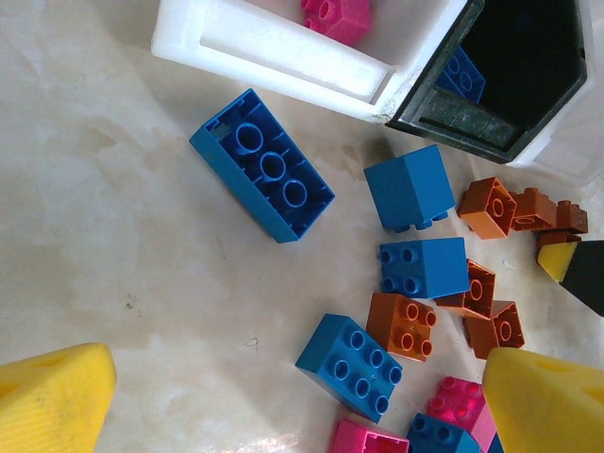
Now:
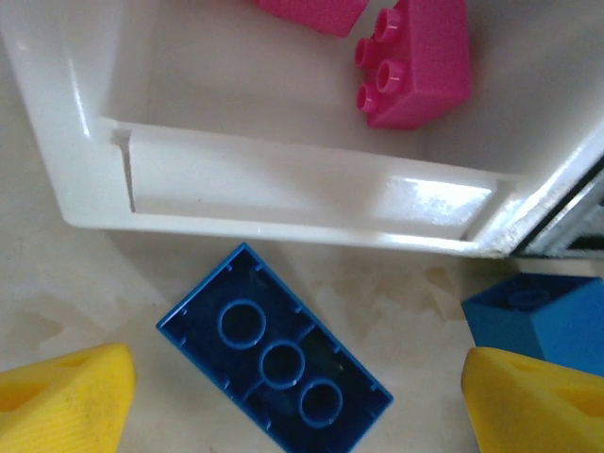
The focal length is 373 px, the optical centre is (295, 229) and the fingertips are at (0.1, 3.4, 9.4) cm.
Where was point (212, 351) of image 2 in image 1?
[231, 152]
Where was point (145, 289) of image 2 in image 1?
[172, 126]
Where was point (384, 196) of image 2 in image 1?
[331, 67]
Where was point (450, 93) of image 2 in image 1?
[360, 25]
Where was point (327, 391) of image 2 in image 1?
[297, 188]
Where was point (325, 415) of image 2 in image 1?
[297, 201]
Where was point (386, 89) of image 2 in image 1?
[326, 17]
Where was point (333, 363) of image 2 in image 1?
[300, 173]
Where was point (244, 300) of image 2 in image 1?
[250, 124]
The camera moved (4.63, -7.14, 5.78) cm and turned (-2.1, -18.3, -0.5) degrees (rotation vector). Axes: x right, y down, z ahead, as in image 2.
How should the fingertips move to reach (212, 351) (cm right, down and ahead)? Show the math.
In image 1: (231, 152)
Lens distortion: small
With the camera's turn undone = (231, 152) rotated by (2.1, 18.3, 0.5) degrees = (352, 138)
Shift in y = 138 - 351 = -213 px
Pixels from centre = 138 - 229 = -91 px
Depth = (focal length * move down - pixels from centre * move ahead) / shift = (373 * (-7.14) - (-91) * 5.78) / (-213) = (-2663.22 - (-525.98)) / (-213) = -2137.24 / (-213) = 10.0 cm
Right of the camera = (x - centre x) * depth / focal length = (212 - 295) * 10.0 / 373 = -2.2 cm
Down from the camera = (y - centre y) * depth / focal length = (351 - 229) * 10.0 / 373 = 3.3 cm
Offset = (right, down, depth) - fingertips = (-2.2, 3.3, 10.0) - (0.1, 3.4, 9.4) = (-2.3, -0.1, 0.6) cm
Would the fingertips close on that exact spot? maybe
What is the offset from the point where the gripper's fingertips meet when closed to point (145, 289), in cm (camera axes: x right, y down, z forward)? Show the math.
In image 1: (172, 126)
Lens distortion: small
With the camera's turn undone = (172, 126) rotated by (2.1, 18.3, 0.5) degrees = (296, 116)
Shift in y = 116 - 289 = -173 px
Pixels from centre = 116 - 229 = -113 px
Depth = (focal length * move down - pixels from centre * move ahead) / shift = (373 * (-7.14) - (-113) * 5.78) / (-173) = (-2663.22 - (-653.14)) / (-173) = -2010.08 / (-173) = 11.6 cm
Right of the camera = (x - centre x) * depth / focal length = (145 - 295) * 11.6 / 373 = -4.7 cm
Down from the camera = (y - centre y) * depth / focal length = (289 - 229) * 11.6 / 373 = 1.9 cm
Offset = (right, down, depth) - fingertips = (-4.7, 1.9, 11.6) - (0.1, 3.4, 9.4) = (-4.8, -1.5, 2.2) cm
Would the fingertips close on that exact spot? no
